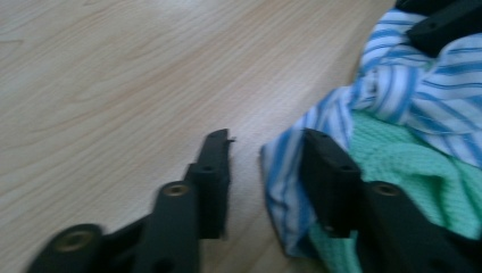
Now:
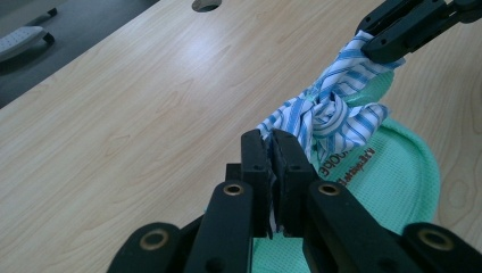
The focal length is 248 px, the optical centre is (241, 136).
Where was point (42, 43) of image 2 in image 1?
out of view
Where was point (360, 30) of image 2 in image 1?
moved
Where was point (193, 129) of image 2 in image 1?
[160, 48]
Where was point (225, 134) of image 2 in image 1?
[223, 69]
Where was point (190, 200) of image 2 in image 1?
[141, 198]
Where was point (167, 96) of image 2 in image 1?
out of view
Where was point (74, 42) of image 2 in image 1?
out of view
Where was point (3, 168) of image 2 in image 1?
out of view
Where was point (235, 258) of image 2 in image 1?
on the gripper
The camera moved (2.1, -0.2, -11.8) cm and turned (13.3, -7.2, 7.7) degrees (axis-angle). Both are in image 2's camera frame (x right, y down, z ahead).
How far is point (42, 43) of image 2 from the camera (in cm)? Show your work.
In image 1: out of view, so can't triangulate
Estimated depth ≈ 136.9 cm
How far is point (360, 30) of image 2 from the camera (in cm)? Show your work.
In image 1: it moved, so can't triangulate
Estimated depth ≈ 14.5 cm
